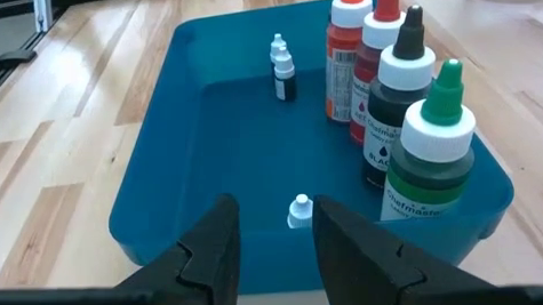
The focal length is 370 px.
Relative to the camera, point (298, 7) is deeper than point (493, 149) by 6.5 centimeters.
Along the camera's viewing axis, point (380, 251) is 7.2 centimeters out.
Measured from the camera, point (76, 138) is 34.3 centimeters away.
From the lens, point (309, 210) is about 20.1 centimeters away.
